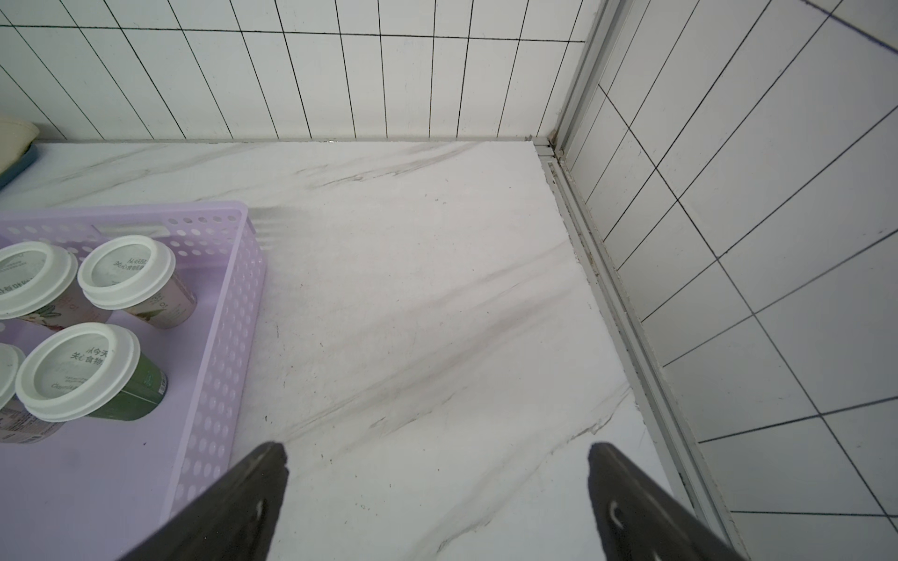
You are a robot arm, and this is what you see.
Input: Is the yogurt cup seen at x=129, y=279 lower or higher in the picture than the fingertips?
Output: higher
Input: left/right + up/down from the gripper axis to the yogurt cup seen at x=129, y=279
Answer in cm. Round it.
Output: left by 27, down by 3
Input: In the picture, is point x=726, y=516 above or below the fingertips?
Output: below
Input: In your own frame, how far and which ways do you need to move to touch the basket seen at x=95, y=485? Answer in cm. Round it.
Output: left by 29, down by 17, forward by 10
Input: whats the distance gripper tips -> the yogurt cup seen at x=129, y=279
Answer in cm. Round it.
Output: 33
